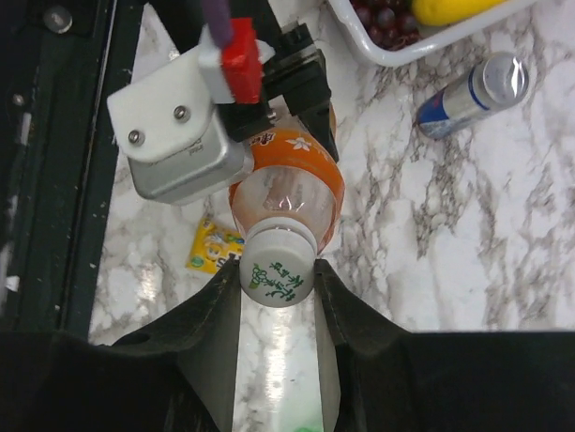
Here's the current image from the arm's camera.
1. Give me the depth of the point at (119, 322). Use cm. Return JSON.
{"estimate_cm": 42.3}
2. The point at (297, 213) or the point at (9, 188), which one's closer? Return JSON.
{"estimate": "point at (297, 213)"}
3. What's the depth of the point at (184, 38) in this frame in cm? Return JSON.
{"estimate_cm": 19.1}
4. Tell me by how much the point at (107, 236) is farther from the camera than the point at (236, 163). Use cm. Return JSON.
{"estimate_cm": 28.9}
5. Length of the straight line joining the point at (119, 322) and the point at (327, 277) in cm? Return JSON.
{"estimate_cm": 38.2}
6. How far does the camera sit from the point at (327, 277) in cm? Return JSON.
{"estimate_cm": 11.9}
